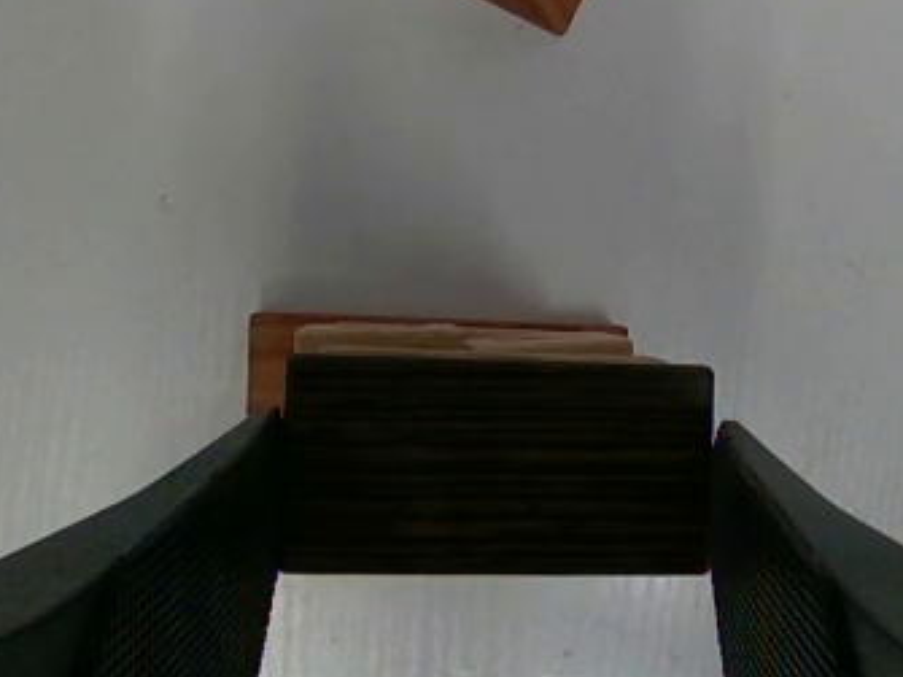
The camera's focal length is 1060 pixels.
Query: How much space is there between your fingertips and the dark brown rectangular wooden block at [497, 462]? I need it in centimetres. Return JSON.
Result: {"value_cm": 0.4}
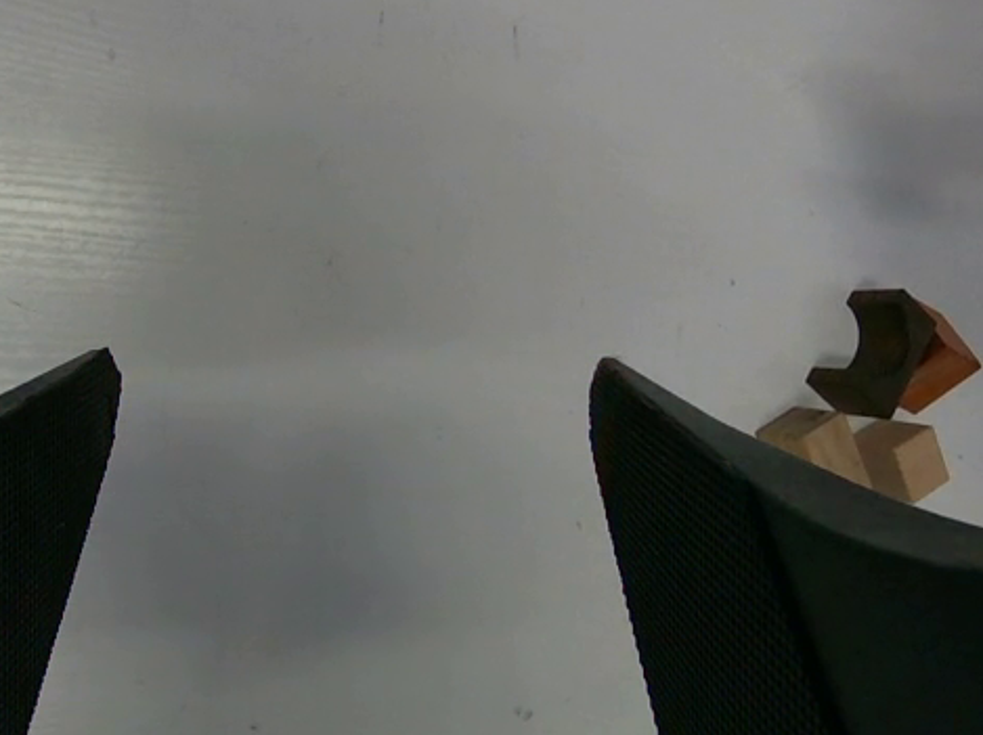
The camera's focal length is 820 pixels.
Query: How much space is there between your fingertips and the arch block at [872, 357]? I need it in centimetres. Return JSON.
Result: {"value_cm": 37.8}
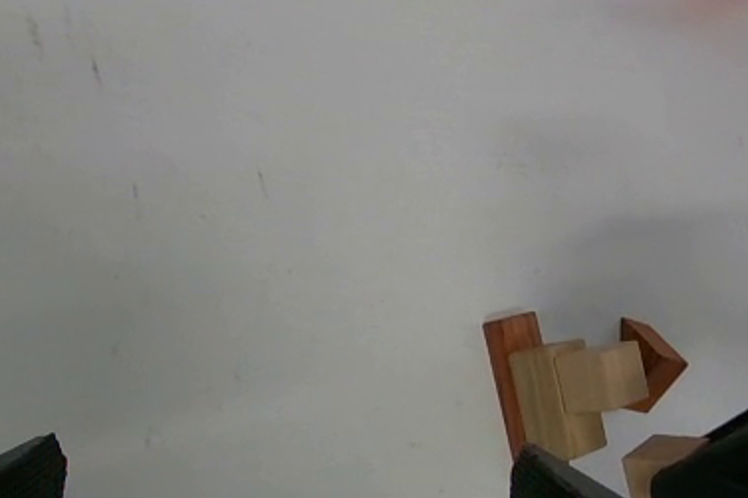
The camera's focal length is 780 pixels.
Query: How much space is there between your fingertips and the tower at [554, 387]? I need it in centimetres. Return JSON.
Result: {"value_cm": 28.3}
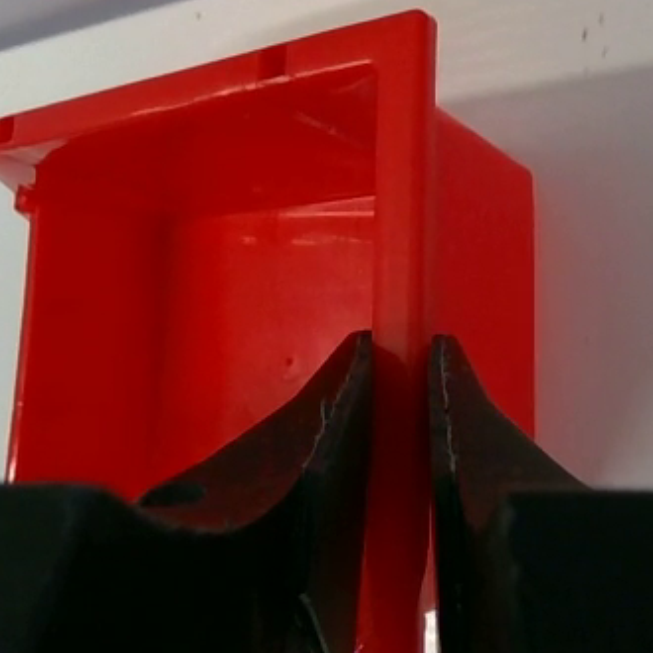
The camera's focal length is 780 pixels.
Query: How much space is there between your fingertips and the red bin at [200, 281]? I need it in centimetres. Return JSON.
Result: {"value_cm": 12.3}
